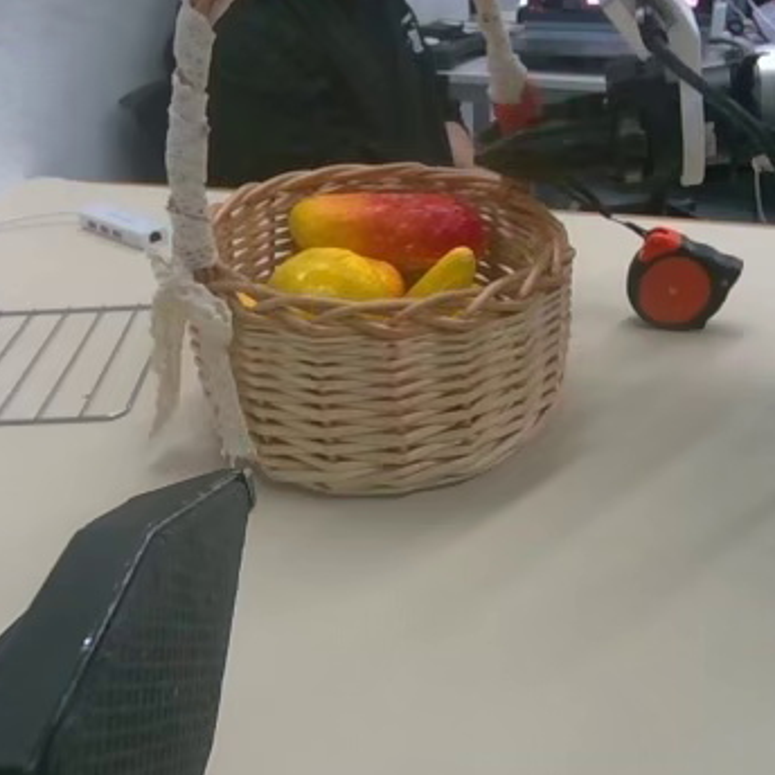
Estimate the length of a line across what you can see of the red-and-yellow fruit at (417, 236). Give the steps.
Physical size ≈ 11.2 cm
Endpoints: (290, 230), (488, 240)
Size in pixels = √((488 − 290)² + (240 − 230)²) = 198 px
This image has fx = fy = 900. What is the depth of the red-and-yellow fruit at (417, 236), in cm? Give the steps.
Depth = focal length × physical size / size in pixels = 900 × 11.2 / 198 = 50.9 cm
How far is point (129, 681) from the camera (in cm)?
6.7
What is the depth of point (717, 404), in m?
0.512
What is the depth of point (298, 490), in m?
0.431
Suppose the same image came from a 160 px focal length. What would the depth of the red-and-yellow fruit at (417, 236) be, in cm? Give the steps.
Depth = focal length × physical size / size in pixels = 160 × 11.2 / 198 = 9.1 cm
